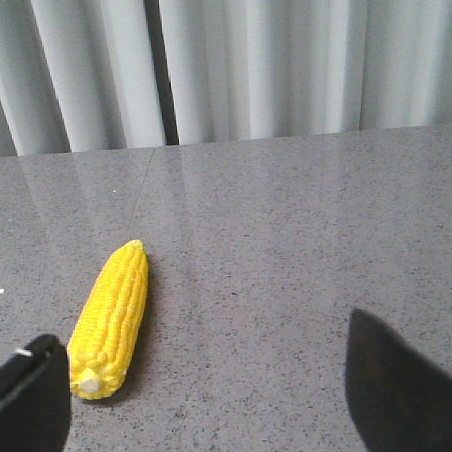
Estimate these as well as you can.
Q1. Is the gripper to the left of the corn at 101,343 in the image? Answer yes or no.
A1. no

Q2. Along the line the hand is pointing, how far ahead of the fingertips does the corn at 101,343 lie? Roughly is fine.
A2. 20cm

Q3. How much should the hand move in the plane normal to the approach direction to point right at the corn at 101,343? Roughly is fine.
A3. left by 7cm, down by 13cm

